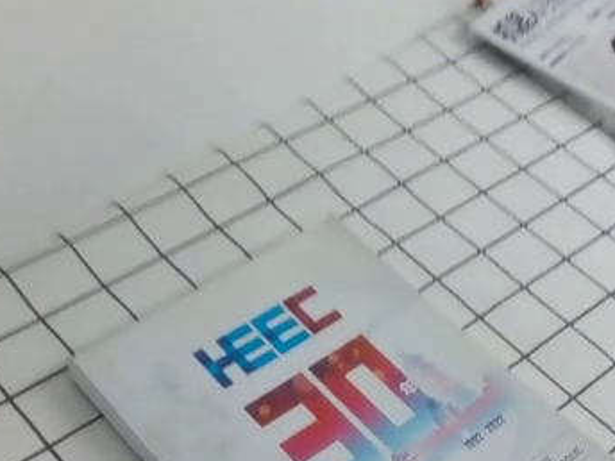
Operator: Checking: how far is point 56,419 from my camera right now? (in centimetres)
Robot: About 61.3 centimetres
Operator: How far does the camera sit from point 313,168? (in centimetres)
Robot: About 80.5 centimetres
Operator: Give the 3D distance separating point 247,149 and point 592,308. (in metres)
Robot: About 0.274 metres
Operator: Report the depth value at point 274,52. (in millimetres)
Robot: About 780 millimetres
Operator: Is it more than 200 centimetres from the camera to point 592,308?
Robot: No
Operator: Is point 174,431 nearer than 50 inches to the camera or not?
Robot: Yes
